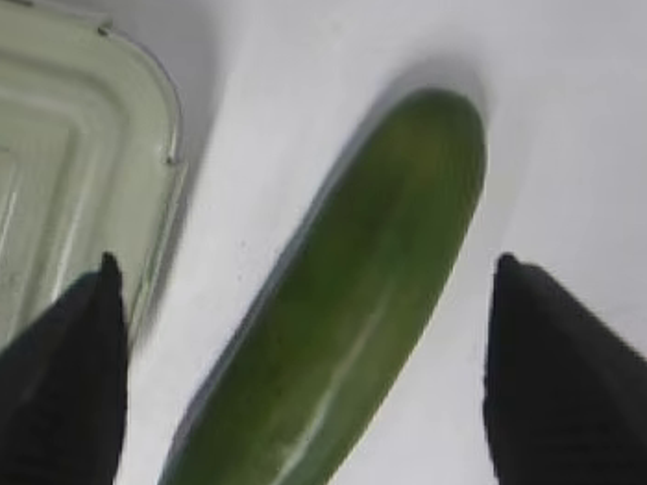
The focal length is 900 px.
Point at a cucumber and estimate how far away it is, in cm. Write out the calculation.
Pixel: (329, 339)
Opposite edges: (257, 296), (394, 378)
Apparent span = sqrt((394 - 257)**2 + (378 - 296)**2) = 160 px
Physical span ~ 5.0 cm
Distance from the camera = focal length * physical span / apparent span = 900 * 5.0 / 160 = 28.1 cm
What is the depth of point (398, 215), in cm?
26.2
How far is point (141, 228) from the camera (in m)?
0.241
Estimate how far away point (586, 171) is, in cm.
29.4
